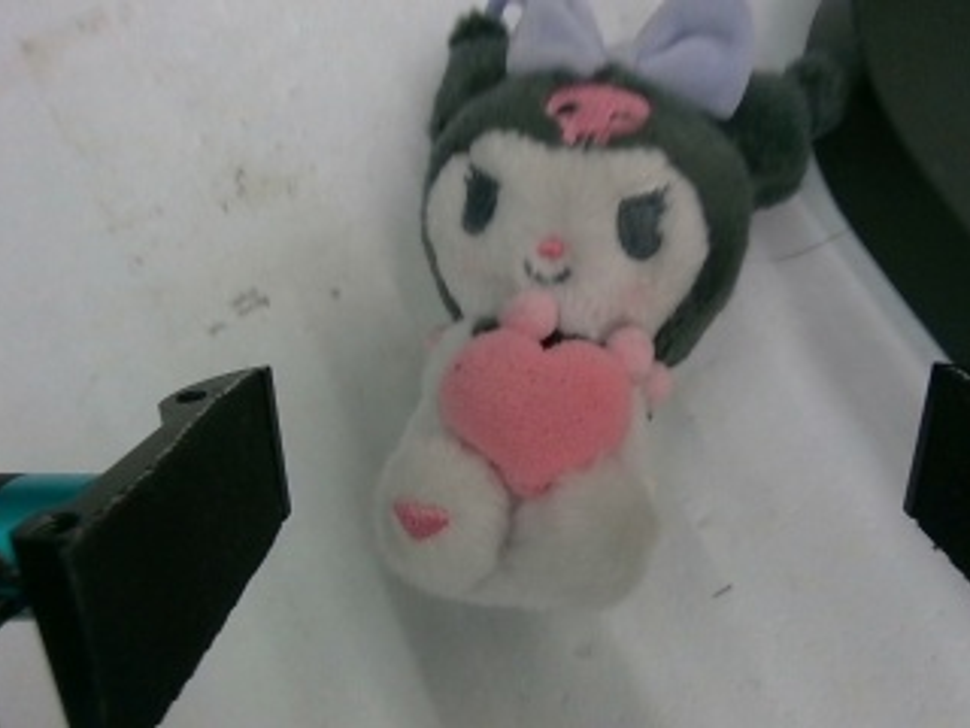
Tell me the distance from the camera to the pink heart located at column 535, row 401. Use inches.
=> around 3.9 inches
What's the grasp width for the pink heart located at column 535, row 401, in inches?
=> around 1.0 inches
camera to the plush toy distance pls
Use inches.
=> around 4.4 inches
